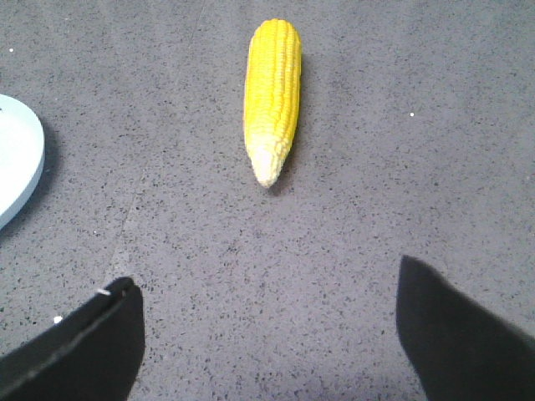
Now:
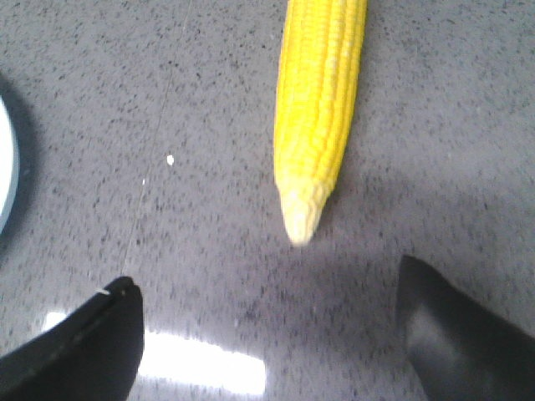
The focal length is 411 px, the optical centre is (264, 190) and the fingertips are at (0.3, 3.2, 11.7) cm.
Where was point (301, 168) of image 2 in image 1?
[264, 130]
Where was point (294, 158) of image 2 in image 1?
[258, 125]
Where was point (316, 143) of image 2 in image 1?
[273, 114]
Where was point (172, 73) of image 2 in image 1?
[167, 107]
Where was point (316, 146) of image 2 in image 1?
[273, 116]
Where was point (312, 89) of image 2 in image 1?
[267, 86]
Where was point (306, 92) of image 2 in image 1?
[263, 88]
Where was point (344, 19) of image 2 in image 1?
[286, 53]
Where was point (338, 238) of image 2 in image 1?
[298, 193]
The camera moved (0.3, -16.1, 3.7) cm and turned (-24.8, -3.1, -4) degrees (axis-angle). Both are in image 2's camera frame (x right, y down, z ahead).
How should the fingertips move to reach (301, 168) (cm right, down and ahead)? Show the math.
In image 1: (264, 130)
Lens distortion: small
Without the rotation = (264, 130) rotated by (24.8, 3.1, 4) degrees = (301, -77)
Shift in y = -77 - 168 = -245 px
Pixels from centre = -77 - 190 = -267 px
Depth = (focal length · move down - pixels from centre · move ahead) / shift = (411 · (-16.1) - (-267) · 3.7) / (-245) = (-6617.1 - (-987.9)) / (-245) = -5629.2 / (-245) = 23.0 cm
Right of the camera = (x - centre x) · depth / focal length = (301 - 264) · 23.0 / 411 = 2.1 cm
Down from the camera = (y - centre y) · depth / focal length = (168 - 190) · 23.0 / 411 = -1.2 cm
From the fingertips = (right, down, depth) - fingertips = (2.1, -1.2, 23.0) - (0.3, 3.2, 11.7) = (1.8, -4.4, 11.3) cm
Would closing now pinch that exact spot? no
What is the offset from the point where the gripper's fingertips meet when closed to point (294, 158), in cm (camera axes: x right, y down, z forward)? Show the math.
In image 1: (258, 125)
Lens distortion: small
Without the rotation = (258, 125) rotated by (24.8, 3.1, 4) degrees = (294, -85)
Shift in y = -85 - 158 = -243 px
Pixels from centre = -85 - 190 = -275 px
Depth = (focal length · move down - pixels from centre · move ahead) / shift = (411 · (-16.1) - (-275) · 3.7) / (-243) = (-6617.1 - (-1017.5)) / (-243) = -5599.6 / (-243) = 23.0 cm
Right of the camera = (x - centre x) · depth / focal length = (294 - 264) · 23.0 / 411 = 1.7 cm
Down from the camera = (y - centre y) · depth / focal length = (158 - 190) · 23.0 / 411 = -1.8 cm
From the fingertips = (right, down, depth) - fingertips = (1.7, -1.8, 23.0) - (0.3, 3.2, 11.7) = (1.4, -5.0, 11.3) cm
Would closing now pinch that exact spot? no
